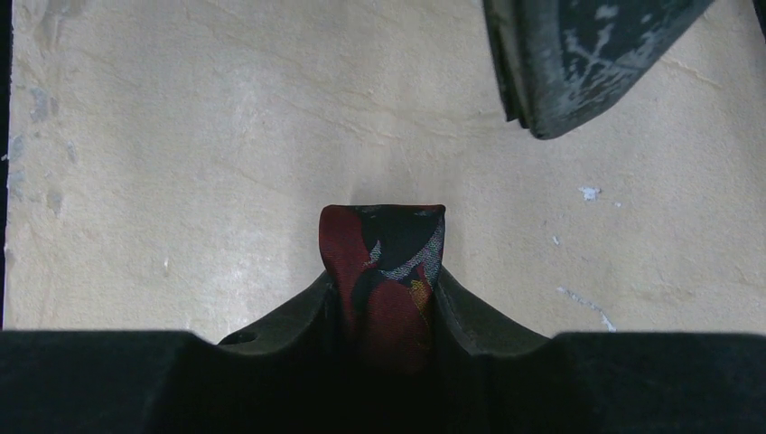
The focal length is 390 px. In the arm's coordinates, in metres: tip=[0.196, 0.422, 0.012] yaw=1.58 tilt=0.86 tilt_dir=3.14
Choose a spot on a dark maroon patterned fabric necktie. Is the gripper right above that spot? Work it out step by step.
Dark maroon patterned fabric necktie: at (381, 240)
Going straight down, the gripper lands at: (386, 263)
Gap right in the picture: about -0.001 m
Gap up in the picture: about 0.012 m
Picture right, in the arm's axes = (cos(yaw), sin(yaw)) = (cos(1.58), sin(1.58)) = (-0.009, 1.000)
Picture up, in the arm's axes = (-sin(yaw), cos(yaw)) = (-1.000, -0.009)
Move = gap right * picture right + gap up * picture up = -0.001 * (-0.009, 1.000) + 0.012 * (-1.000, -0.009) = (-0.012, -0.001) m
New position = tip + move = (0.196, 0.422) + (-0.012, -0.001) = (0.184, 0.421) m
Length of the move = sqrt((-0.012)^2 + (-0.001)^2) = 0.012 m
Lined up (within 0.02 m)? 0.012 < 0.02, so yes
